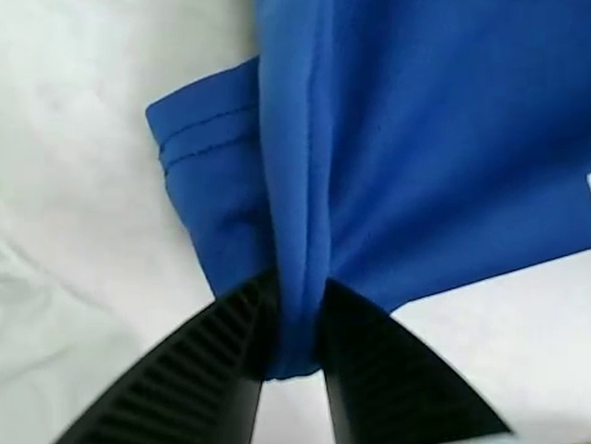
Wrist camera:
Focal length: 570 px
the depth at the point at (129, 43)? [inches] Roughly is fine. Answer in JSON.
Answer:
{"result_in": 6}
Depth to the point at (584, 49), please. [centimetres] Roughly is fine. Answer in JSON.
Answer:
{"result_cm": 14}
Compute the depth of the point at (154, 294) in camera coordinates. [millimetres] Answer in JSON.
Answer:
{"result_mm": 183}
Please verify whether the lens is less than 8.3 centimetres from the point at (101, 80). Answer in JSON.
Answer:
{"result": false}
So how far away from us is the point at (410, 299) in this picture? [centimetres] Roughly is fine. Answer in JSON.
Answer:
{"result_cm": 16}
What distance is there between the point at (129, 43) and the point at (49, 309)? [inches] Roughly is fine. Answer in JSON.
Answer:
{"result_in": 4}
